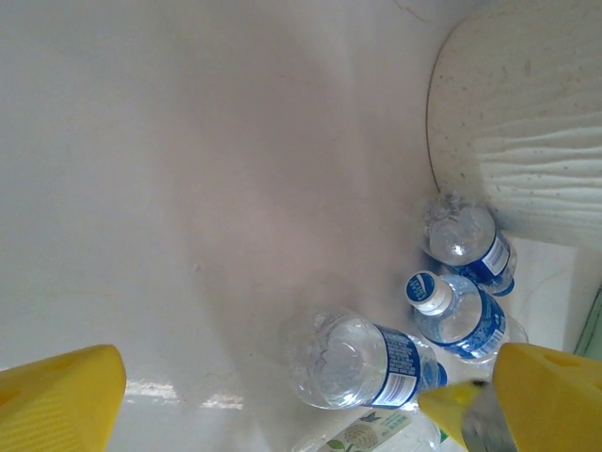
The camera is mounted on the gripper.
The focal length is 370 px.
Q: Given the spot at pixel column 440, row 108 and the spot at pixel column 100, row 378, return the one farther from the camera. Use a full sentence.
A: In terms of distance to the camera, between the spot at pixel column 440, row 108 and the spot at pixel column 100, row 378 the larger belongs to the spot at pixel column 440, row 108.
Q: the depth at the spot at pixel column 154, row 160? A rough figure will do. Use a full sentence.
A: The spot at pixel column 154, row 160 appears at a camera distance of 20 cm.
Q: What depth does the camera see the spot at pixel column 471, row 176 at? A rough figure will do. Use a full sentence.
A: In this image, the depth of the spot at pixel column 471, row 176 is roughly 31 cm.
Q: What's the range from the camera to the spot at pixel column 379, row 158? A rough figure will do. Use a full sentence.
A: Looking through the camera, the spot at pixel column 379, row 158 is about 30 cm away.
Q: Distance of the spot at pixel column 529, row 211 from camera < 40 cm? (Y/N)
A: Y
Q: What depth would a depth sensor at the camera report for the spot at pixel column 334, row 51? A rough figure will do. Use a full sentence.
A: The depth at the spot at pixel column 334, row 51 is 26 cm.
